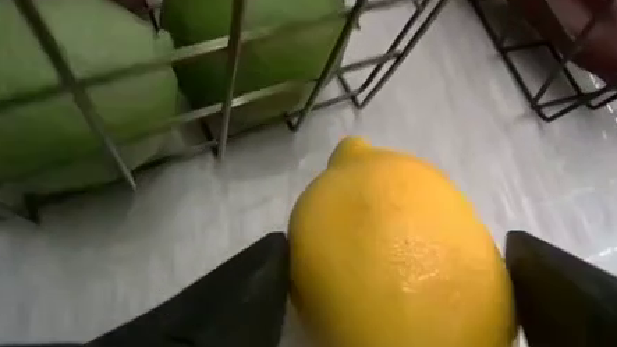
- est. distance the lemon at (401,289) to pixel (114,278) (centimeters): 8.1
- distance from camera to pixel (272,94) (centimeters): 12.8
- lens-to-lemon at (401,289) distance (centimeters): 8.8
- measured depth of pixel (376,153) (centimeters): 10.8
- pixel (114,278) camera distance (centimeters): 12.7
